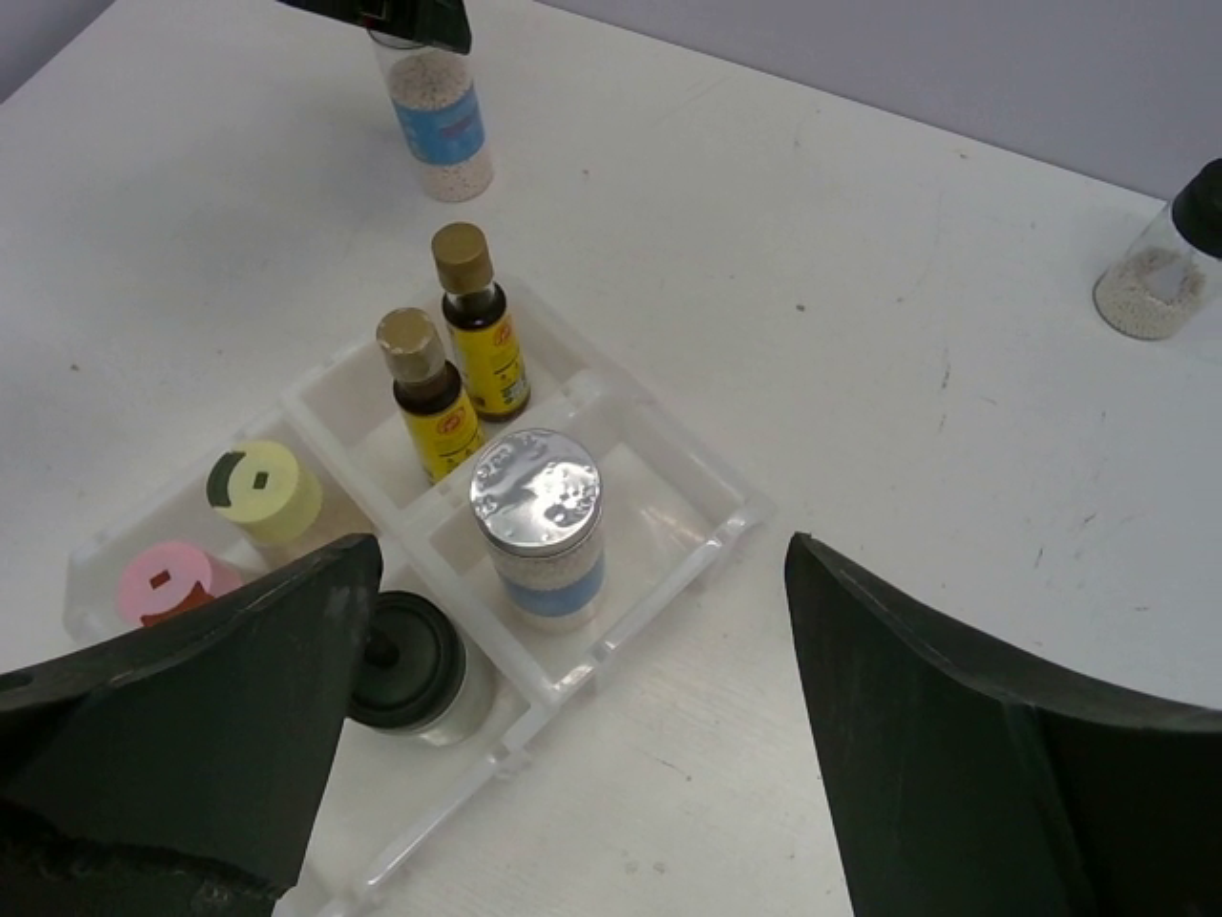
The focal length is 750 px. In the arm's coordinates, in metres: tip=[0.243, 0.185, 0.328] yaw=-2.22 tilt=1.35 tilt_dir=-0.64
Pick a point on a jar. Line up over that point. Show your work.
Jar: pixel (537, 482)
Spot straight below the gripper: (622, 740)
Offset right in the image ≈ -0.032 m
Offset up in the image ≈ 0.087 m
Image right, in the arm's axes = (cos(yaw), sin(yaw)) = (cos(-2.22), sin(-2.22)) = (-0.605, -0.797)
Image up, in the arm's axes = (-sin(yaw), cos(yaw)) = (0.797, -0.605)
Move = offset right × image right + offset up × image up = -0.032 × (-0.605, -0.797) + 0.087 × (0.797, -0.605) = (0.089, -0.027) m
Target = tip + move = (0.243, 0.185) + (0.089, -0.027) = (0.332, 0.158) m
Distance to move = √(0.089² + (-0.027)²) = 0.093 m
Lined up before the move (within 0.02 m)? 0.093 ≥ 0.02, so no
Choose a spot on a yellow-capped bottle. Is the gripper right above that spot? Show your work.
Yellow-capped bottle: pixel (482, 333)
Spot straight below the gripper: (622, 740)
Offset right in the image ≈ -0.075 m
Offset up in the image ≈ 0.203 m
Image right, in the arm's axes = (cos(yaw), sin(yaw)) = (cos(-2.22), sin(-2.22)) = (-0.605, -0.797)
Image up, in the arm's axes = (-sin(yaw), cos(yaw)) = (0.797, -0.605)
Move = offset right × image right + offset up × image up = -0.075 × (-0.605, -0.797) + 0.203 × (0.797, -0.605) = (0.207, -0.063) m
Target = tip + move = (0.243, 0.185) + (0.207, -0.063) = (0.450, 0.122) m
Distance to move = √(0.207² + (-0.063)²) = 0.216 m
Lined up (within 0.02 m)? 0.216 ≥ 0.02, so no
